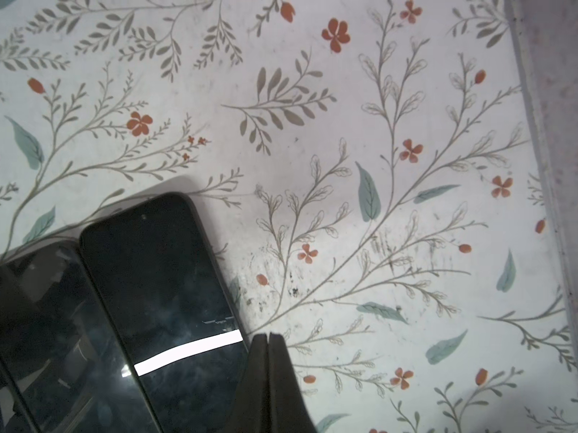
1. What's farther from the viewpoint: the point at (496, 230) or the point at (91, 143)?
The point at (496, 230)
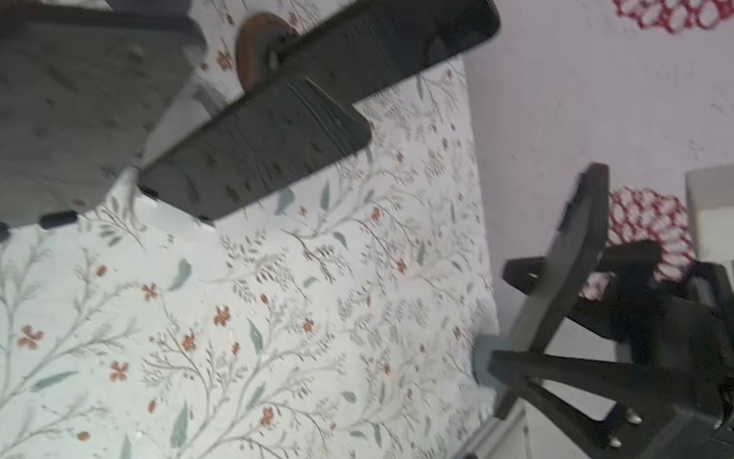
2. What's farther from the viewpoint: the point at (127, 87) or the point at (247, 372)?
The point at (247, 372)
